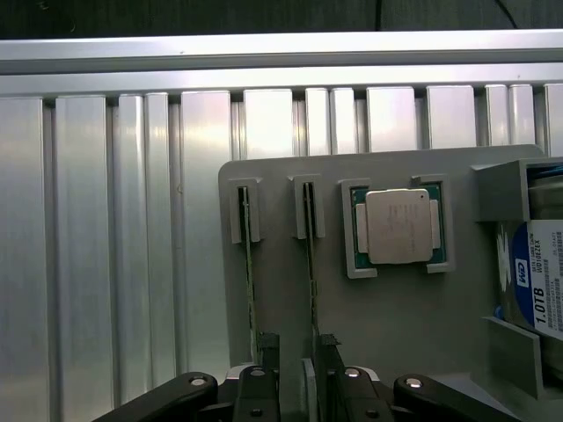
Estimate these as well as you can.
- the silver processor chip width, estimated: 3.8cm
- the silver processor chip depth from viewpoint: 20.0cm
